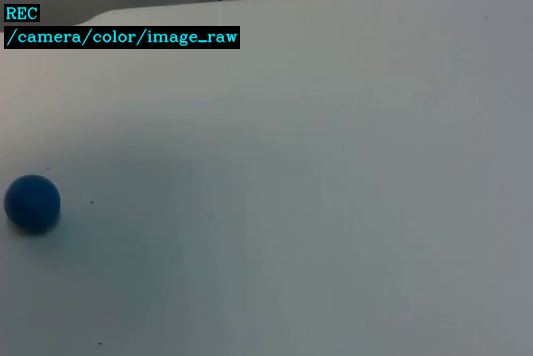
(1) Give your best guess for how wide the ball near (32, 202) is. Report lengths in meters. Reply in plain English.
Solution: The estimated width of the ball near (32, 202) is 0.042 m.
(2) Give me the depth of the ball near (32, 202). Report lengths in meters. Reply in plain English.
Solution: The photo places the ball near (32, 202) at a depth of 0.485 m.
